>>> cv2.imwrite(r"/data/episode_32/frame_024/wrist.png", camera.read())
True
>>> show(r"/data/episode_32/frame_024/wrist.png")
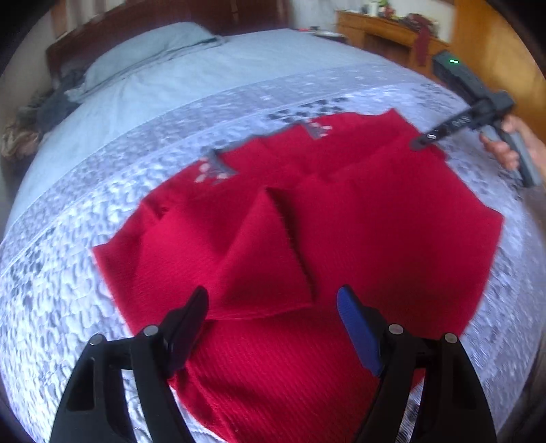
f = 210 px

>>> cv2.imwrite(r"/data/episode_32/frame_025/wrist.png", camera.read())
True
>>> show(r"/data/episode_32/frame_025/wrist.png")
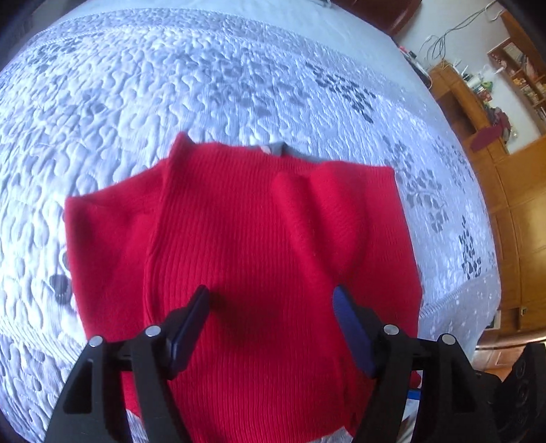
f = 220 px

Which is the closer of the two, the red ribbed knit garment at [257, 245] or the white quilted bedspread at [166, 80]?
the red ribbed knit garment
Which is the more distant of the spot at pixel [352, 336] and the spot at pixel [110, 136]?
the spot at pixel [110, 136]
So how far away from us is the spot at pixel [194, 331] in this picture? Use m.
0.085 metres
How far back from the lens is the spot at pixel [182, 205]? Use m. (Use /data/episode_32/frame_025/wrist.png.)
0.139 metres
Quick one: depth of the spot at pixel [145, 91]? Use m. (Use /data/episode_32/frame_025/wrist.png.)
0.185 metres
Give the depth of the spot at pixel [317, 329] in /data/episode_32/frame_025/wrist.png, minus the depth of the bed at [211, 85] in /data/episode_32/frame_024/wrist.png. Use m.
-0.282 metres
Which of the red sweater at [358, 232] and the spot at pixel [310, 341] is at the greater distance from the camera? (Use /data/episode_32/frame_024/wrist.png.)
the red sweater at [358, 232]
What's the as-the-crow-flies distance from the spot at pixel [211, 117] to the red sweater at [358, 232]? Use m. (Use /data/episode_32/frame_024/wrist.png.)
0.320 metres
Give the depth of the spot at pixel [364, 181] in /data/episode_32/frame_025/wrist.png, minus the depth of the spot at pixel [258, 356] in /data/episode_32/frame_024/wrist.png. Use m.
0.096 metres
